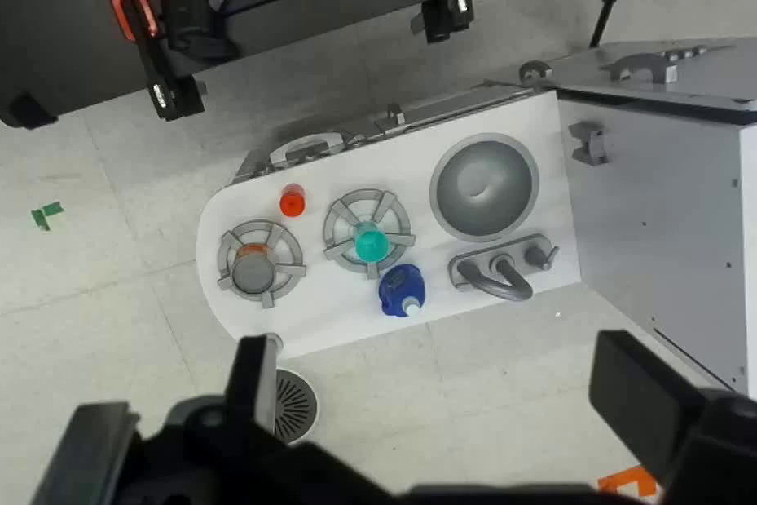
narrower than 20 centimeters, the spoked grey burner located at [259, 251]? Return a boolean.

true

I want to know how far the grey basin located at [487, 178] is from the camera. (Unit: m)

Close to 0.912 meters.

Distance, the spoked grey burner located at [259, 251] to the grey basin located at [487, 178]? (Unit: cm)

That's roughly 36.4 centimeters.

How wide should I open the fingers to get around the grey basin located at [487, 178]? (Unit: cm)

Something like 16.0 centimeters.

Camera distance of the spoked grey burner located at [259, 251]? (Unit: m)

0.877 meters or so.

